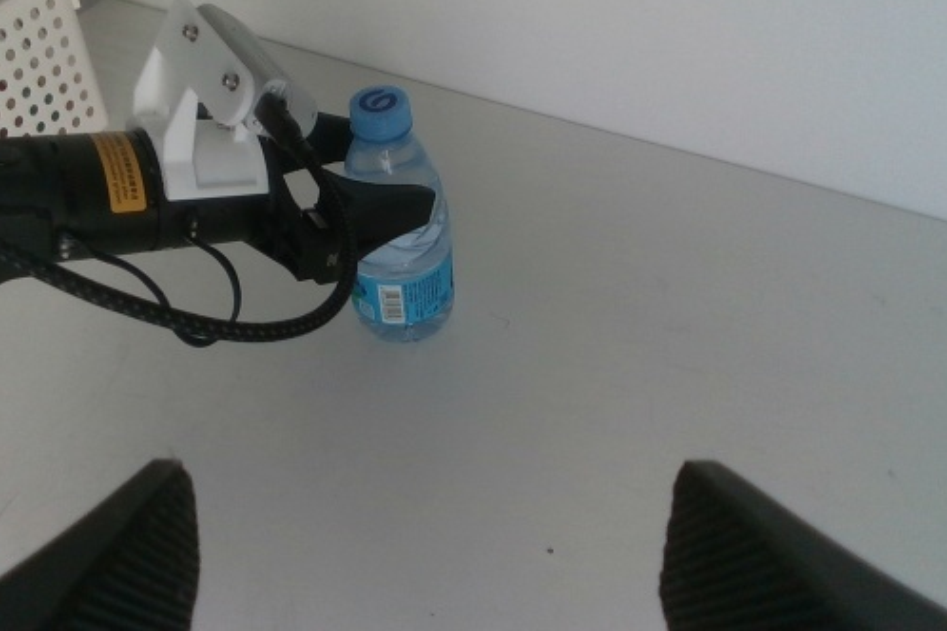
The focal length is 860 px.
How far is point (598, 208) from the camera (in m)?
0.622
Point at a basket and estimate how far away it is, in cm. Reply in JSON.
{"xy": [2, 29], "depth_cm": 59.4}
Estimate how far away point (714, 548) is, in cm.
10.2
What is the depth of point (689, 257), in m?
0.583
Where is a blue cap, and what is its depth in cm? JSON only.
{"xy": [379, 107], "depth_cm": 43.9}
